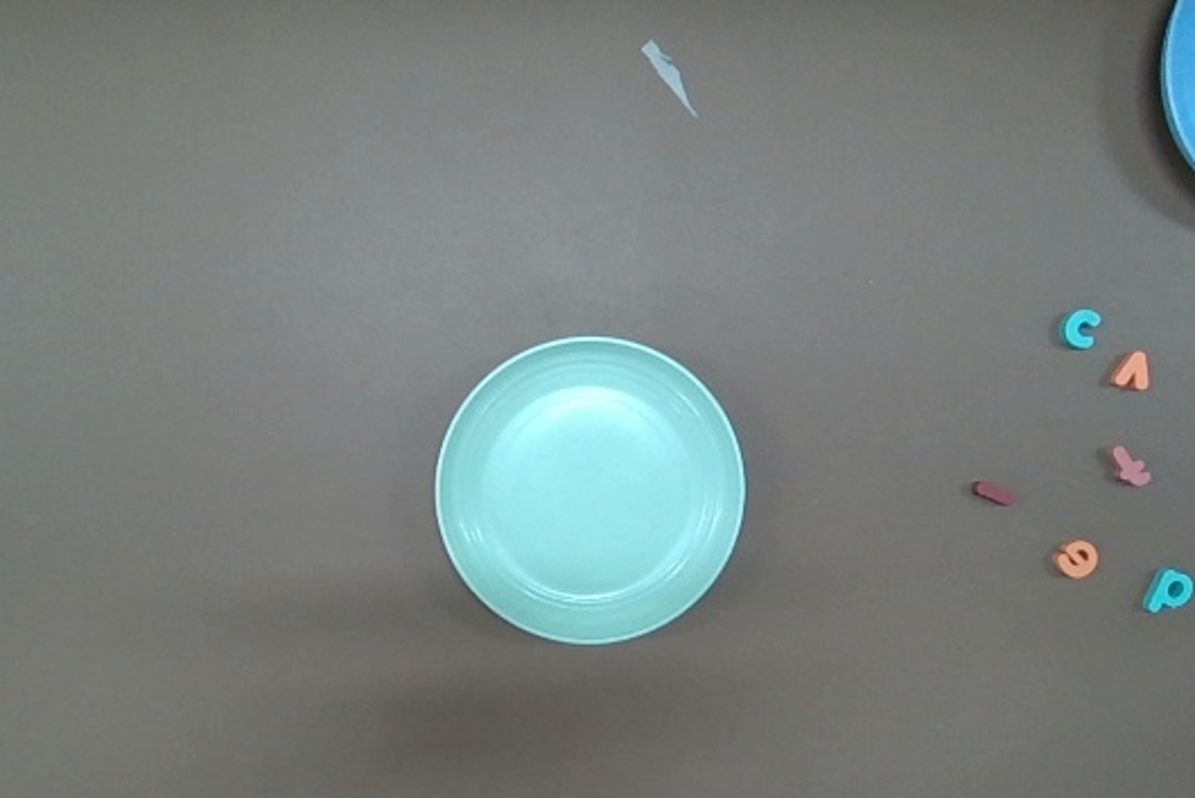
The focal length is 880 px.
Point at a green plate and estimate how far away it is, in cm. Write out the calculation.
Position in the image: (590, 469)
Opposite edges: (481, 599), (698, 382)
Span in pixels = sqrt((698 - 481)**2 + (599 - 382)**2) = 307 px
Real span ~ 19.7 cm
Depth = focal length * real span / span in pixels = 880 * 19.7 / 307 = 56.5 cm
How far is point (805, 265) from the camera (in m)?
0.567
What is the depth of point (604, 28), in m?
0.545
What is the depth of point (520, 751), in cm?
60.9
